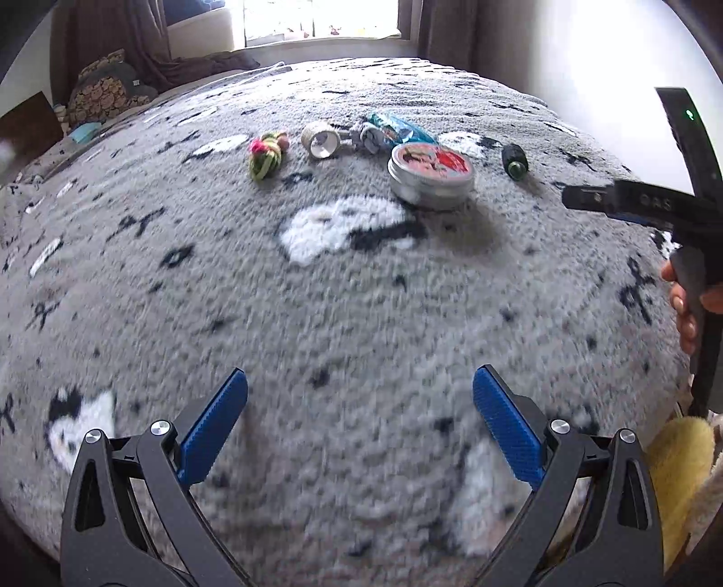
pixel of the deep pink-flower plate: no deep pink-flower plate visible
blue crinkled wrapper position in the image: column 392, row 128
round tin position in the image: column 432, row 174
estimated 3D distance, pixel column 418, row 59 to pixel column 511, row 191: 120.1 centimeters
